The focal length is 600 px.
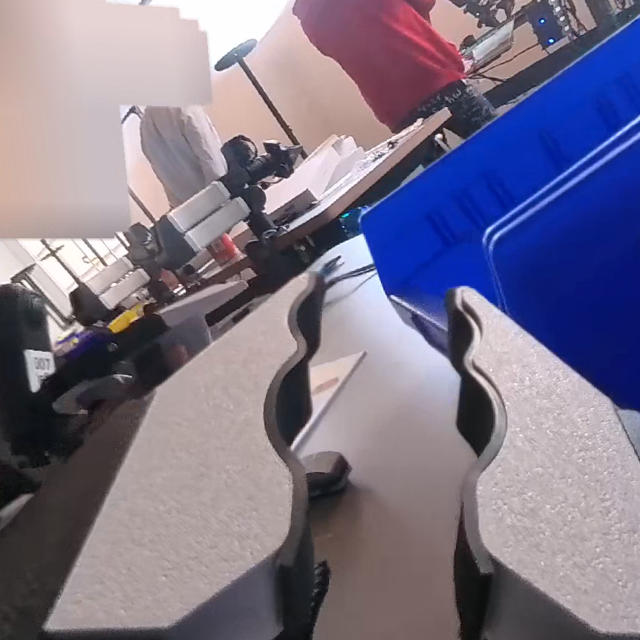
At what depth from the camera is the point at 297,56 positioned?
4776mm

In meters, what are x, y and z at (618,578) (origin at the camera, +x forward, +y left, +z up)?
(0.065, -0.035, -0.030)

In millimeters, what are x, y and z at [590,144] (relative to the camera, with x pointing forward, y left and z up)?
(390, -185, 118)

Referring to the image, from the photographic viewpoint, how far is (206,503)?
7.9cm

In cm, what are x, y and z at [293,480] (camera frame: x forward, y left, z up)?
(8.1, 0.3, -2.2)

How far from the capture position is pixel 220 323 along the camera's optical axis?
497mm

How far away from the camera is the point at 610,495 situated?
75 millimetres

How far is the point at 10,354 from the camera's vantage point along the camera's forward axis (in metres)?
0.44

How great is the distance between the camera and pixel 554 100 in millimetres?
387

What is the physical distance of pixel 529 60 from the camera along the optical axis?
10.015 ft

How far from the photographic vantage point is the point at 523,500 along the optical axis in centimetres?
7.6

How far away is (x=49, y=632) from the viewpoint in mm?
65
